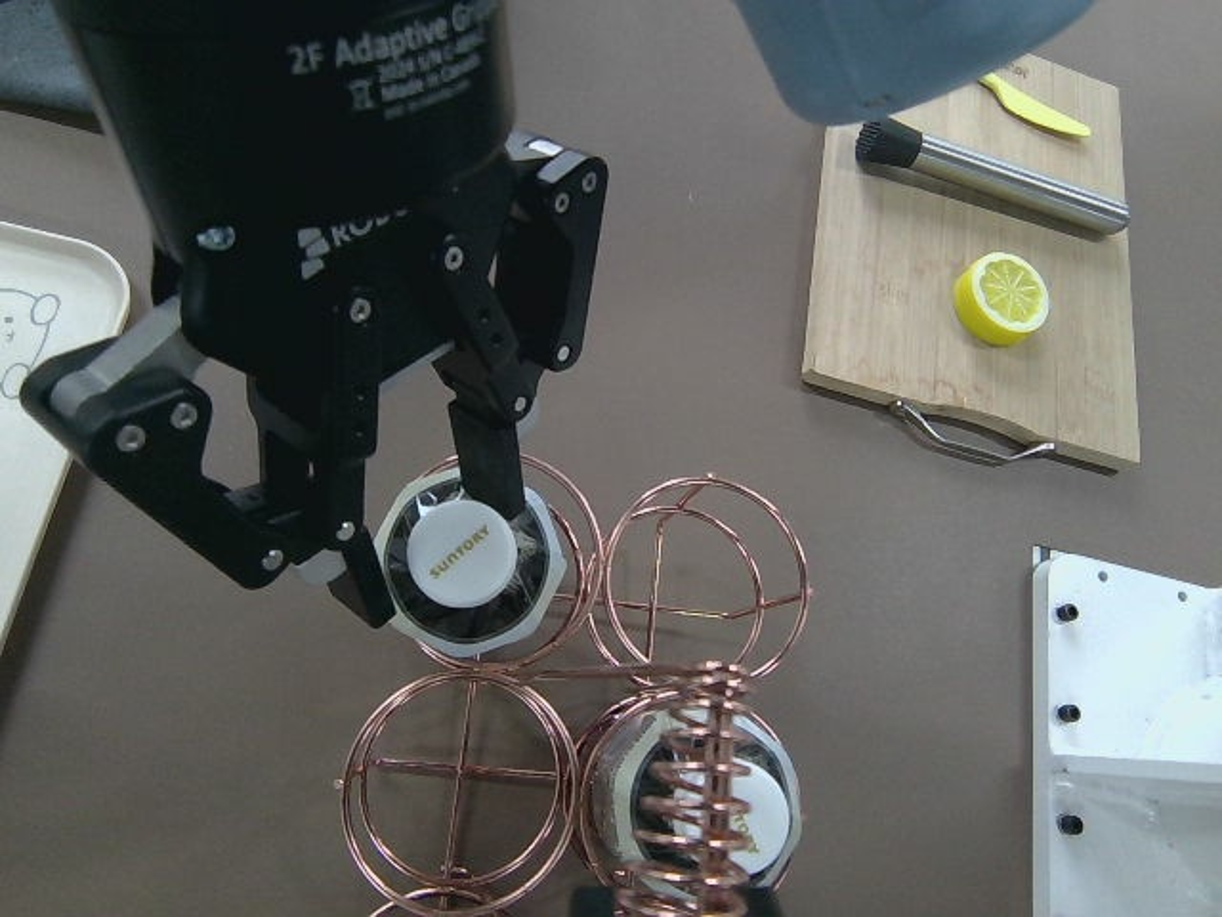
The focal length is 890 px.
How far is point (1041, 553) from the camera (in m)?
0.56
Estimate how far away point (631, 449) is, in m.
0.52
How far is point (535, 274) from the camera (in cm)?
25.9
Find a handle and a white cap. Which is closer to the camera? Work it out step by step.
Handle: pixel (902, 409), depth ≈ 56.1 cm
White cap: pixel (461, 545), depth ≈ 30.9 cm
Compare the depths: 30.9 < 56.1
Closer to the camera: white cap
